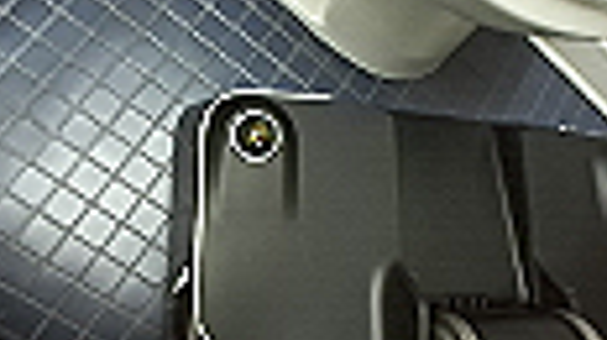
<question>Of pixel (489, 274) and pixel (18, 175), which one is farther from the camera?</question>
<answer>pixel (18, 175)</answer>
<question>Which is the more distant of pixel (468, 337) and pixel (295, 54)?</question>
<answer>pixel (295, 54)</answer>
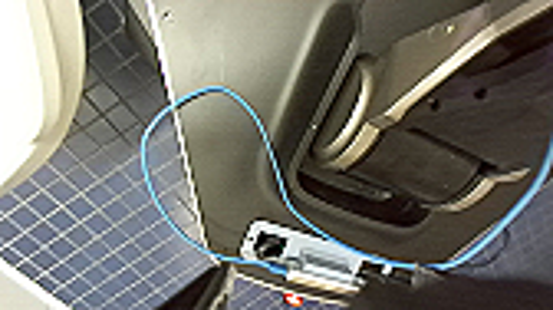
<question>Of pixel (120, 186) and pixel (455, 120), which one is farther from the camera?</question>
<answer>pixel (120, 186)</answer>
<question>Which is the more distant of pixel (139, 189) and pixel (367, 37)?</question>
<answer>pixel (139, 189)</answer>
